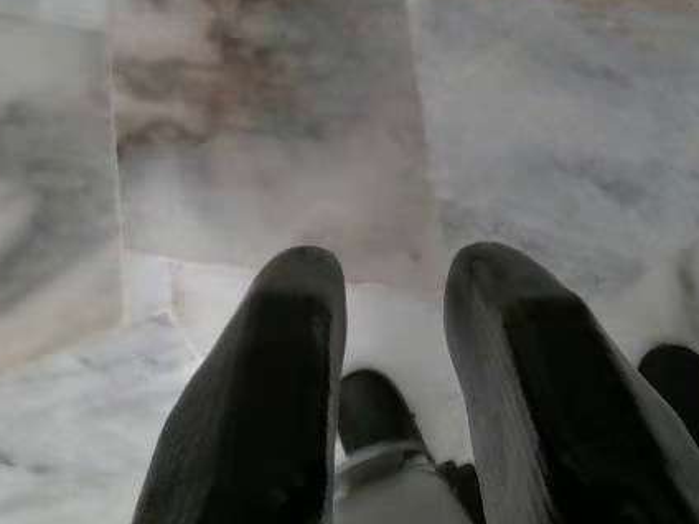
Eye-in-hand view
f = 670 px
Question: Find the depth of point [101, 490].
A) 65.9 cm
B) 32.4 cm
Answer: A

Question: what depth is point [119, 419] at
A) 121.5 cm
B) 19.5 cm
C) 35.9 cm
D) 66.1 cm
Answer: D

Question: If I'm looking through this camera, how far away is point [523, 173]?
A) 44.0 cm
B) 67.4 cm
Answer: B

Question: Estimate depth: point [58, 53].
A) 109.3 cm
B) 69.0 cm
Answer: B

